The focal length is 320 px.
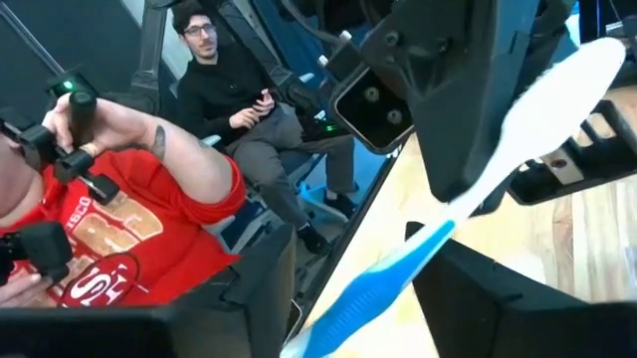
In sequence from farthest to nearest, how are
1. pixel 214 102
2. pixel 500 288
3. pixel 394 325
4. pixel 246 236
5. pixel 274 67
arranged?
pixel 246 236 > pixel 214 102 > pixel 274 67 > pixel 394 325 > pixel 500 288

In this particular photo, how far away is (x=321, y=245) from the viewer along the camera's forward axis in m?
1.663

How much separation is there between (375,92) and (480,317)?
5.27 inches

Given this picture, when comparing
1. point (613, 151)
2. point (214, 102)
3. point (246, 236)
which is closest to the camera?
point (613, 151)

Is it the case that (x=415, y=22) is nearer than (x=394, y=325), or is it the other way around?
(x=415, y=22)

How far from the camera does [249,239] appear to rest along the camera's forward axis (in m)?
2.067

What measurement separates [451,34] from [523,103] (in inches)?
1.26

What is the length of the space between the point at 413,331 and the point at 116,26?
234.8 centimetres

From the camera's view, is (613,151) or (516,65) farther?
(613,151)

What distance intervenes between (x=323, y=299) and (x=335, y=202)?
57.68 inches

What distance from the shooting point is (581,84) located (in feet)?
0.289

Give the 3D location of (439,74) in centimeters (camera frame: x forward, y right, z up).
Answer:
(10.1, 3.6, 3.3)

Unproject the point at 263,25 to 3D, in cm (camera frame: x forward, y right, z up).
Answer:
(232.4, -44.7, 111.5)

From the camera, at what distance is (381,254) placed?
367 mm

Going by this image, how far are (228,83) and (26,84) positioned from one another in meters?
1.134

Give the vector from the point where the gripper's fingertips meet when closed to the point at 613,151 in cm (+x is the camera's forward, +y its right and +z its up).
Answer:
(3.6, 12.1, 3.1)

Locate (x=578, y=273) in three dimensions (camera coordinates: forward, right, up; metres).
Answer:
(0.254, 0.202, -0.076)

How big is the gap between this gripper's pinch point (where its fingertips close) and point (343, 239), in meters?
0.315

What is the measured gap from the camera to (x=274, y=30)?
92.31 inches

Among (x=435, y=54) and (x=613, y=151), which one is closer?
(x=435, y=54)

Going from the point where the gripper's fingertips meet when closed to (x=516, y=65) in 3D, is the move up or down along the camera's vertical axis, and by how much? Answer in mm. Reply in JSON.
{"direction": "up", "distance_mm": 52}

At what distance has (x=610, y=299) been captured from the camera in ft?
0.758

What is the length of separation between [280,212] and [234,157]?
34.2 centimetres

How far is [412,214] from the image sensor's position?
0.398m

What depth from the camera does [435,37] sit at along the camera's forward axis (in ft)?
0.357

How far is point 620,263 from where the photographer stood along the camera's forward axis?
0.247m

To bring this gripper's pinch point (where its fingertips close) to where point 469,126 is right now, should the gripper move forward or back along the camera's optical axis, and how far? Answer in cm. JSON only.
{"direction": "back", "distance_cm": 2.3}
